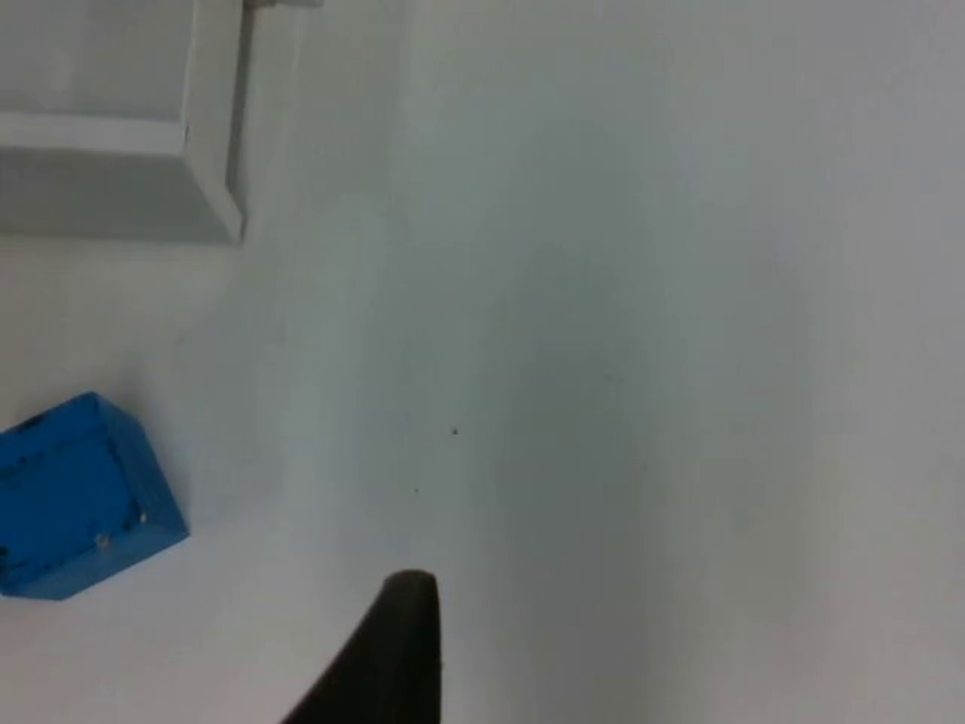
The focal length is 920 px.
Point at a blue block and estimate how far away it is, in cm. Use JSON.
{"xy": [88, 506], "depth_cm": 29.6}
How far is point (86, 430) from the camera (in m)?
0.303
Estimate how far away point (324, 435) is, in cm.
35.3
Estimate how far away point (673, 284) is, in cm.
37.2
